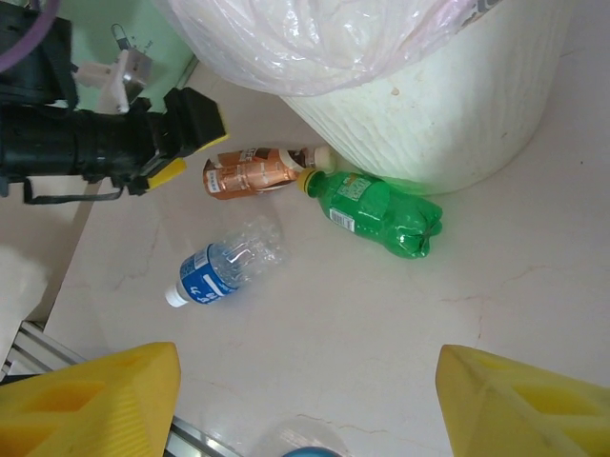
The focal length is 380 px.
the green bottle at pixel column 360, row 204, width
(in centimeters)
5.8
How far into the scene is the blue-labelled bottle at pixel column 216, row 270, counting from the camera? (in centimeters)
42.3
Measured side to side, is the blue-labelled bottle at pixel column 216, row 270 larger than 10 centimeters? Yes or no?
no
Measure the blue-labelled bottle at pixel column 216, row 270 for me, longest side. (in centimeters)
16.0
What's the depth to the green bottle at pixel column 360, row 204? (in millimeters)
359
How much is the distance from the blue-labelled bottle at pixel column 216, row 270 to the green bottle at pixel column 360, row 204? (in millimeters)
180
